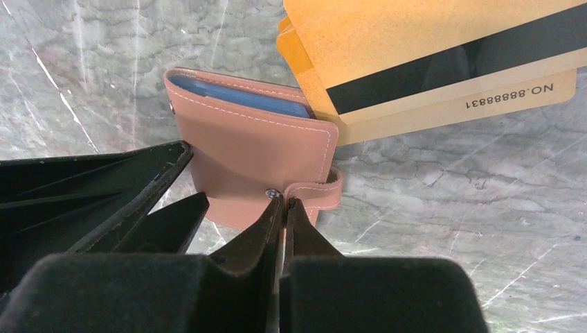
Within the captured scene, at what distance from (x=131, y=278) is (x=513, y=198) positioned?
15.6 cm

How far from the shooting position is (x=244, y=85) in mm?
131

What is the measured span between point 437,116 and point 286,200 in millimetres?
72

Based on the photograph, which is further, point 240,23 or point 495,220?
point 495,220

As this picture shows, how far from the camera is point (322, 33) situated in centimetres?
10.2

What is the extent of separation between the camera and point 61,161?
0.126m

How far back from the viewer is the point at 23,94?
18.8 centimetres

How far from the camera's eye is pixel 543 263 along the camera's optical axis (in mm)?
162

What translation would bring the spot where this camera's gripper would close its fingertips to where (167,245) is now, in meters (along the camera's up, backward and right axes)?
(-0.025, -0.011, -0.064)

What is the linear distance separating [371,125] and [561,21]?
0.064 meters

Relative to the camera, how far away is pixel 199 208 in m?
0.178

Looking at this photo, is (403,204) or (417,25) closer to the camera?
(417,25)

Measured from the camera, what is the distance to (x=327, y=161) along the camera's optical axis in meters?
0.139

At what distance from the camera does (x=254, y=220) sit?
0.187 meters

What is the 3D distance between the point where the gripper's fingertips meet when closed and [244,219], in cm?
5.1

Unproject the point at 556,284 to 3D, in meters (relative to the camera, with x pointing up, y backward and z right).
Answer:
(-0.068, -0.171, 0.148)

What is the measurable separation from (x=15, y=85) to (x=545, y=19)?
0.263 m

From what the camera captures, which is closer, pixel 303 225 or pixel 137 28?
pixel 303 225

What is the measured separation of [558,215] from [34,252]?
8.45 inches

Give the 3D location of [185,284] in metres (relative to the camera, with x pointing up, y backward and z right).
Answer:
(-0.012, -0.031, -0.012)

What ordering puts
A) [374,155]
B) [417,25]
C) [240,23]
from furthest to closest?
1. [374,155]
2. [240,23]
3. [417,25]

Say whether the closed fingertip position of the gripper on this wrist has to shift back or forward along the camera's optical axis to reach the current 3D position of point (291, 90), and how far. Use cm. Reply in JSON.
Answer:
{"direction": "back", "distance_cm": 2.3}

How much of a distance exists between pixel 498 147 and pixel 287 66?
0.299 ft

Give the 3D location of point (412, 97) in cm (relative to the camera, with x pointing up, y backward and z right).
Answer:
(2.5, -10.9, 4.2)

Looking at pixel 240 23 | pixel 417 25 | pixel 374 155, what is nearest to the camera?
pixel 417 25

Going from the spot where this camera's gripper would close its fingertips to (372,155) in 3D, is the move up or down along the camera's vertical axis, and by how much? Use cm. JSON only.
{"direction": "up", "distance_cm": 2.3}

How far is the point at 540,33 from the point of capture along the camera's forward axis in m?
0.084
